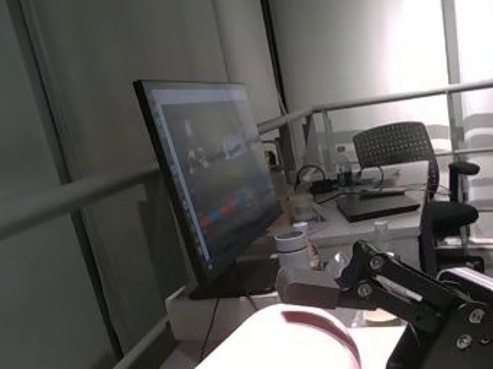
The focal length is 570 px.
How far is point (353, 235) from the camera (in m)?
1.579
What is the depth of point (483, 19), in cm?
318.3
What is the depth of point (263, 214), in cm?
148.3
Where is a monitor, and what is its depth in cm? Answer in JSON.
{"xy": [211, 180], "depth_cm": 115.1}
